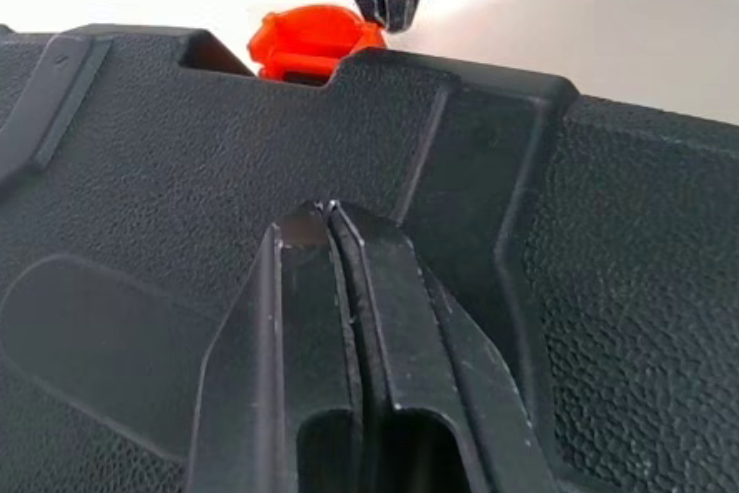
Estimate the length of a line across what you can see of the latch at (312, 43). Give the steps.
Actual span ≈ 2.9 cm
Edge pixels: (248, 43), (385, 43)
Span in the image = 385 − 248 = 137 px
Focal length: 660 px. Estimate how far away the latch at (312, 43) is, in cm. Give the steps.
Distance = focal length × actual span ÷ span in the image = 660 × 2.9 ÷ 137 = 14.0 cm
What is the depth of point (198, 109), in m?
0.133
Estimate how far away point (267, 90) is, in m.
0.128
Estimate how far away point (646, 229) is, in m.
0.095
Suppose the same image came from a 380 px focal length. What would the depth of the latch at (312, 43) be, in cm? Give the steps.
Distance = focal length × actual span ÷ span in the image = 380 × 2.9 ÷ 137 = 8.0 cm
